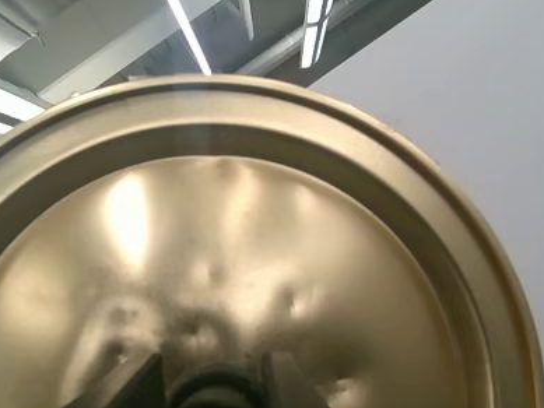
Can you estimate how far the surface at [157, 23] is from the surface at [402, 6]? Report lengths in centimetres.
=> I get 144.0 cm.
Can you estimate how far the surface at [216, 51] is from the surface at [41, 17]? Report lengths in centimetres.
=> I get 131.7 cm.
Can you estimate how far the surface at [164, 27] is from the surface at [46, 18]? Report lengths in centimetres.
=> I get 67.7 cm.
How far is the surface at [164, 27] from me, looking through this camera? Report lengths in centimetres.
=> It's roughly 293.1 cm from the lens.
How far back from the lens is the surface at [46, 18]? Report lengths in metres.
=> 2.410 m or so.
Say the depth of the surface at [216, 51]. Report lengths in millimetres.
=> Maybe 3519 mm.
